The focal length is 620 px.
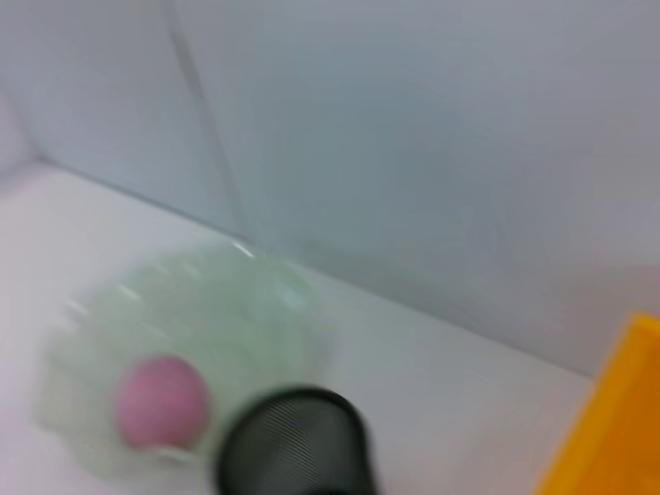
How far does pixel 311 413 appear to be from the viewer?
1.133ft

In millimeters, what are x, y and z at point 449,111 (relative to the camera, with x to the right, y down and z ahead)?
(69, -85, 388)

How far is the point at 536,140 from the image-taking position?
14.23 inches

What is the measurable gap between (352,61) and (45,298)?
415 millimetres

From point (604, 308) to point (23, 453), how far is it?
1.439ft

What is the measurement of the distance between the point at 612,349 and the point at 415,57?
231 mm

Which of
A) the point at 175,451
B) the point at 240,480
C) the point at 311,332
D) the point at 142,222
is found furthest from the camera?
the point at 142,222

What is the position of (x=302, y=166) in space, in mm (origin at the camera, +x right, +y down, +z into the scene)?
(-29, -68, 513)

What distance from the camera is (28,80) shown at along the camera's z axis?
0.745 metres

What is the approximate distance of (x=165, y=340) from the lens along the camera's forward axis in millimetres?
540

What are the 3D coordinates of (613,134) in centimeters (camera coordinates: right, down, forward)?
(14.4, -6.0, 33.1)

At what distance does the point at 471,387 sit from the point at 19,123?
68.2cm

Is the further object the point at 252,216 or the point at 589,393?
the point at 252,216

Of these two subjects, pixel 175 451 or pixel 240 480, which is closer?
pixel 240 480

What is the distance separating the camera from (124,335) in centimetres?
52.5

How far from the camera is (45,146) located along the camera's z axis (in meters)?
0.831

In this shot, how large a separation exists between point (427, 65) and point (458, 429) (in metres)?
0.245

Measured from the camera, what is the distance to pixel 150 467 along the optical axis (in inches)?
17.38

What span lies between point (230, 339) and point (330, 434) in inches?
8.17

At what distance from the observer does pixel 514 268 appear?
43.3 cm

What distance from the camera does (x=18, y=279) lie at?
0.672 m

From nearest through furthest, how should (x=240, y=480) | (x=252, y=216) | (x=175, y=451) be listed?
1. (x=240, y=480)
2. (x=175, y=451)
3. (x=252, y=216)
